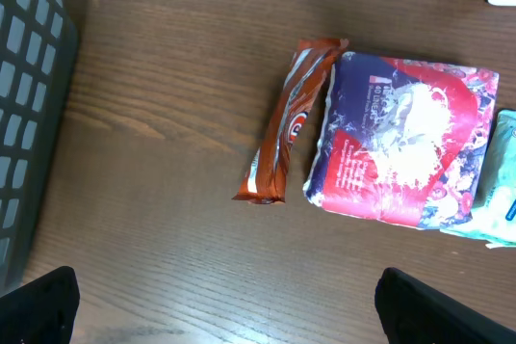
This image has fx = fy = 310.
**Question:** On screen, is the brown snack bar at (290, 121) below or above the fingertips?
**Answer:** above

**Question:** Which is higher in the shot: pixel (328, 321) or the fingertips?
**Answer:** the fingertips

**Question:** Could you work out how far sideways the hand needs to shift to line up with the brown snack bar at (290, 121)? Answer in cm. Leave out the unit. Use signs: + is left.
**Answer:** -6

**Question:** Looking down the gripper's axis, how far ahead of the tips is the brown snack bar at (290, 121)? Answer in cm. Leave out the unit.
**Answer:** 21

